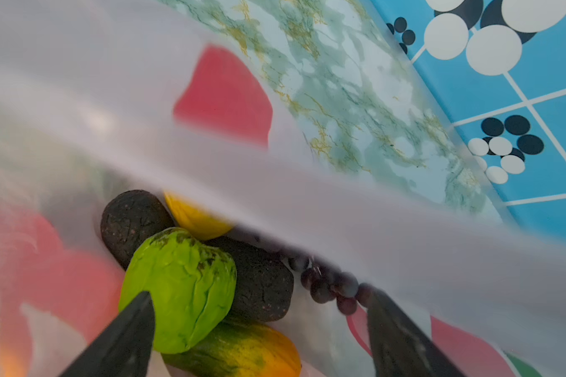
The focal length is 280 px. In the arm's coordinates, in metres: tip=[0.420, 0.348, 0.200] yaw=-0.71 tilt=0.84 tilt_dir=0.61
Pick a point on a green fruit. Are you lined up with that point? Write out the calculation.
Green fruit: pixel (180, 289)
Where the gripper would land, going straight down: (214, 281)
Error right in the image ~ -0.022 m
Error up in the image ~ -0.004 m
Image right, in the arm's axes = (cos(yaw), sin(yaw)) = (cos(-0.71), sin(-0.71)) = (0.758, -0.652)
Image up, in the arm's axes = (-sin(yaw), cos(yaw)) = (0.652, 0.758)
Move = error right * image right + error up * image up = -0.022 * (0.758, -0.652) + (-0.004) * (0.652, 0.758) = (-0.019, 0.011) m
Target = tip + move = (0.420, 0.348) + (-0.019, 0.011) = (0.401, 0.359) m
Distance to move = sqrt((-0.019)**2 + 0.011**2) = 0.022 m
Lined up (within 0.02 m)? 0.022 >= 0.02, so no
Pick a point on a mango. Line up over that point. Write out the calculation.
Mango: pixel (241, 358)
Where the gripper would land, going straight down: (214, 281)
Error right in the image ~ 0.025 m
Error up in the image ~ -0.049 m
Image right, in the arm's axes = (cos(yaw), sin(yaw)) = (cos(-0.71), sin(-0.71)) = (0.758, -0.652)
Image up, in the arm's axes = (-sin(yaw), cos(yaw)) = (0.652, 0.758)
Move = error right * image right + error up * image up = 0.025 * (0.758, -0.652) + (-0.049) * (0.652, 0.758) = (-0.013, -0.053) m
Target = tip + move = (0.420, 0.348) + (-0.013, -0.053) = (0.407, 0.295) m
Distance to move = sqrt((-0.013)**2 + (-0.053)**2) = 0.055 m
Lined up already (within 0.02 m)? 0.055 >= 0.02, so no
